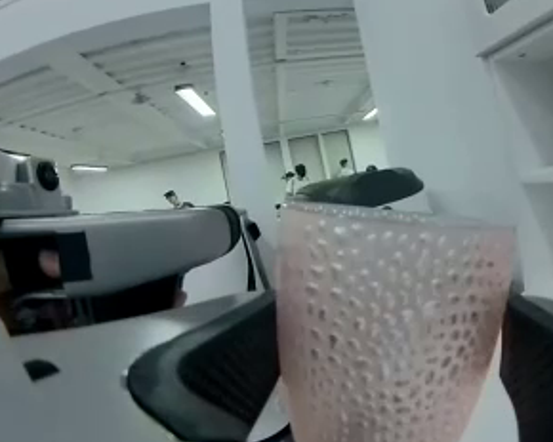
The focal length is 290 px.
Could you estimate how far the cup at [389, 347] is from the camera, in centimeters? 7.0 cm
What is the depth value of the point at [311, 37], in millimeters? 2493 mm
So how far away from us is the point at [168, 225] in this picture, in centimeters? 12.2 cm
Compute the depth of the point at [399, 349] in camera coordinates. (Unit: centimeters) 6.9 cm
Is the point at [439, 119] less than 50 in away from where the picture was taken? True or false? true
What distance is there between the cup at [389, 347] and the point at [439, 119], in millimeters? 1166 mm
